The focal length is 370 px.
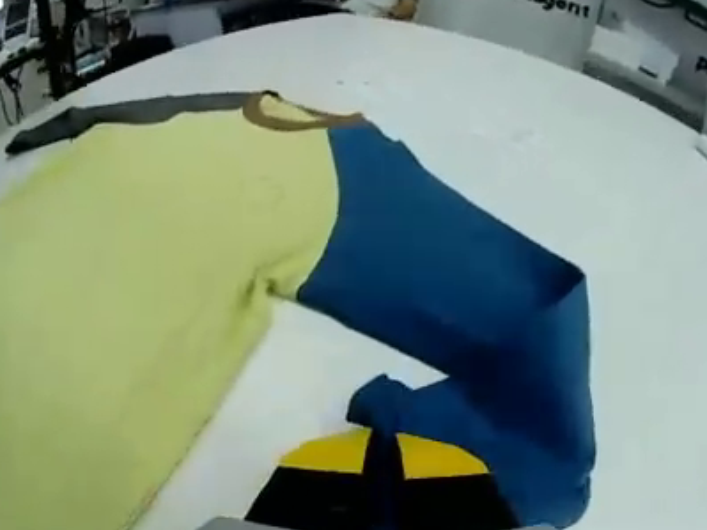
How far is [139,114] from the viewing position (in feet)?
1.22

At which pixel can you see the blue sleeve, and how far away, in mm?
[472,288], 193 mm

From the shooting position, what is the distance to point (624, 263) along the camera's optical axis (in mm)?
224

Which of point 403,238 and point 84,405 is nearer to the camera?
point 84,405

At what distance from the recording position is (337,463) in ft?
0.28

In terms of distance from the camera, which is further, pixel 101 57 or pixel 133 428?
pixel 101 57

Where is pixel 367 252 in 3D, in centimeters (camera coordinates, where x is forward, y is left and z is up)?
(20.9, -0.8, 0.7)

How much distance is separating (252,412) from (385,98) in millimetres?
368

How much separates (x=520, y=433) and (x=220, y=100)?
42.5cm

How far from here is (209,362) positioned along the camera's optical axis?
0.16 m

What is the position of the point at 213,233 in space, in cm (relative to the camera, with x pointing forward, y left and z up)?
(22.3, 8.8, 2.0)

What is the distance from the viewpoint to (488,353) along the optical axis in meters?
0.16

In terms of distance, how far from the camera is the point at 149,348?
166 millimetres

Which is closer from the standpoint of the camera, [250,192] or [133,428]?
[133,428]

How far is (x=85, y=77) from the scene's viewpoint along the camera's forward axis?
285.2 centimetres

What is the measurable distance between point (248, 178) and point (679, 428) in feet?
1.07

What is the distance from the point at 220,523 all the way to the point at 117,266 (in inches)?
7.70

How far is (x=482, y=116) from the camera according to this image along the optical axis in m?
0.39
